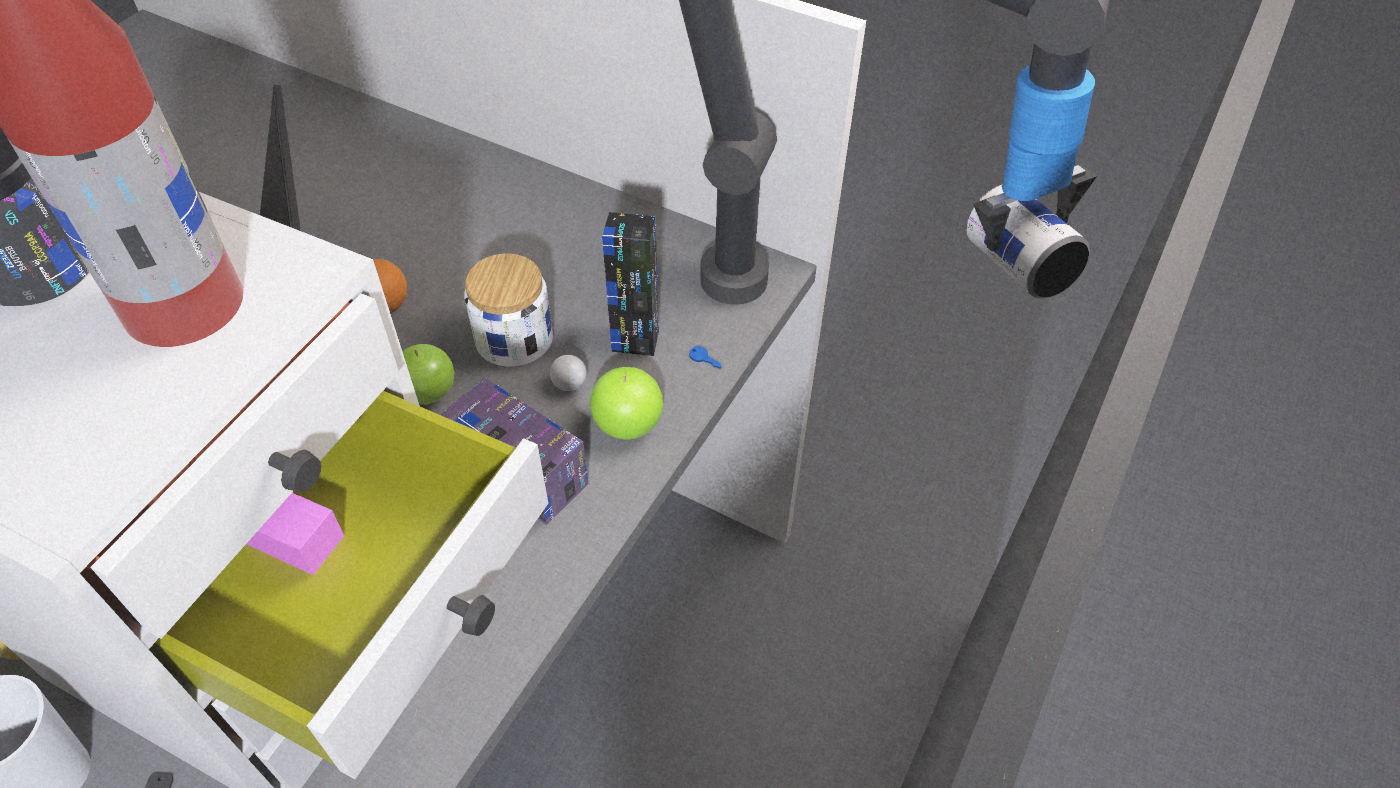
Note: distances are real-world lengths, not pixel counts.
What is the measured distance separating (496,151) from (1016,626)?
3.767 ft

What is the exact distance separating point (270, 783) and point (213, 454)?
0.378m

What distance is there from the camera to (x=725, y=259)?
3.941ft

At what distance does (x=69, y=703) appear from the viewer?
36.21 inches

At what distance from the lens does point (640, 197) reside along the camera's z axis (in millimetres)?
1354

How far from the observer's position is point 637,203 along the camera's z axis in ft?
4.423

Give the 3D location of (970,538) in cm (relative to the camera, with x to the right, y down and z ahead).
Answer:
(46.4, 24.8, 179.0)

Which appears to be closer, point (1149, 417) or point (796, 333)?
point (796, 333)

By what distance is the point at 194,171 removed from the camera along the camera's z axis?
137.9 centimetres

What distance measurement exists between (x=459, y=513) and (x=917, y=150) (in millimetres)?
1914

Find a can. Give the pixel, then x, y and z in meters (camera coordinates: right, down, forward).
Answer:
(1034,247), at (0.326, -0.143, 1.016)

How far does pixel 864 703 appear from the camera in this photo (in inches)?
63.10

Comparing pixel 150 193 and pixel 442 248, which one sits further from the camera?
pixel 442 248

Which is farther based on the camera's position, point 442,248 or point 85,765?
point 442,248

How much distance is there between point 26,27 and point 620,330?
70.2 centimetres

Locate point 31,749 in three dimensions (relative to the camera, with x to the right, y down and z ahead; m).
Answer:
(-0.508, 0.270, 0.793)

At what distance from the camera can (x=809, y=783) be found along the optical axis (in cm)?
152.5

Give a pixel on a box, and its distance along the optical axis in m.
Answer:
(631,282), 1.095 m

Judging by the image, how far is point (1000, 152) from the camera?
2.458 m
